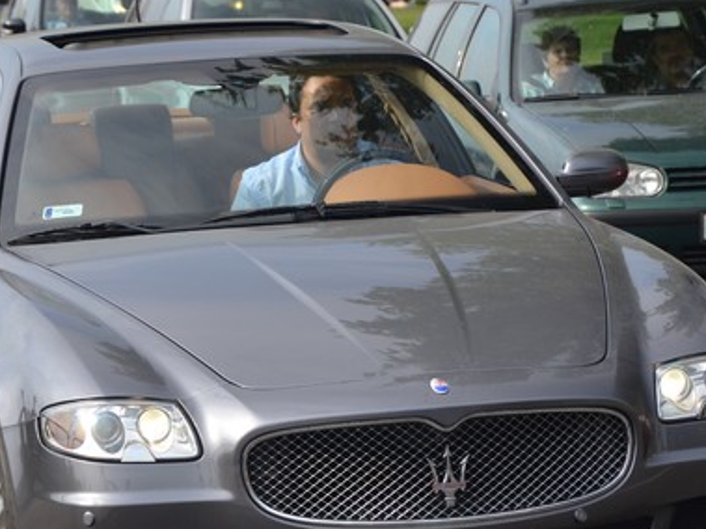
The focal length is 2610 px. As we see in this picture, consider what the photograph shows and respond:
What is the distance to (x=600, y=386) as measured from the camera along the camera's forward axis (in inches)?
225

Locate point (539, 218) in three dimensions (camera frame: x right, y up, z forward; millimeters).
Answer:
(487, 119, 6834)

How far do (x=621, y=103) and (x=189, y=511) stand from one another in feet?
26.1

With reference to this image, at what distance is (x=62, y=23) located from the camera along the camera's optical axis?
26093 millimetres

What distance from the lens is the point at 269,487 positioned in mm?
5573

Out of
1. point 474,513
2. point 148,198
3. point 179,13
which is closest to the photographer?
point 474,513

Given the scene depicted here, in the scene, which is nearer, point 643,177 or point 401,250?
point 401,250

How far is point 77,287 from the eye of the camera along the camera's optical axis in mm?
6203

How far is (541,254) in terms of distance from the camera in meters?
6.41

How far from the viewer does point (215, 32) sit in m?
7.68

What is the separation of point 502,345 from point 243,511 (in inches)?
28.0

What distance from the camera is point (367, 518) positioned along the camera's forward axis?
18.3 feet

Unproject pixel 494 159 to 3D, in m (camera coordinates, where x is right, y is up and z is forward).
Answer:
(0.39, 0.29, 7.23)

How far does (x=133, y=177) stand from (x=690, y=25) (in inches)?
292

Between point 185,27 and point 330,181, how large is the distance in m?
0.87

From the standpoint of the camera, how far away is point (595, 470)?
5698mm

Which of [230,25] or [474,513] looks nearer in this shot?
[474,513]

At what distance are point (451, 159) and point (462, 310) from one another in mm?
1382

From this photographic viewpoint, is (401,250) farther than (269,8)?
No

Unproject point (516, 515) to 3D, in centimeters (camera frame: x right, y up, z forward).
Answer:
(35, -54, 562)

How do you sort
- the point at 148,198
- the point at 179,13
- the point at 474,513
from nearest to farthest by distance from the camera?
the point at 474,513 < the point at 148,198 < the point at 179,13

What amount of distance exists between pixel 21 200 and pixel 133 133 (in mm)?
408

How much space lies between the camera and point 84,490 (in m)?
5.59
